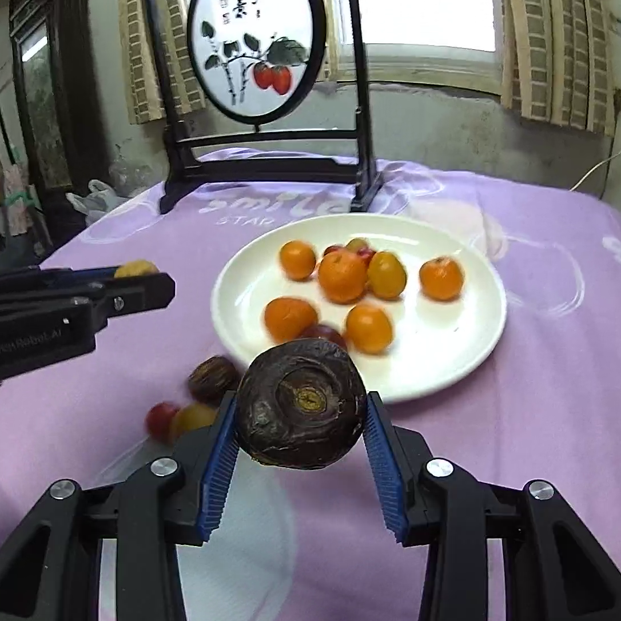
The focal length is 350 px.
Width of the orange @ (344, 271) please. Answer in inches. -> Just about 1.7 in.
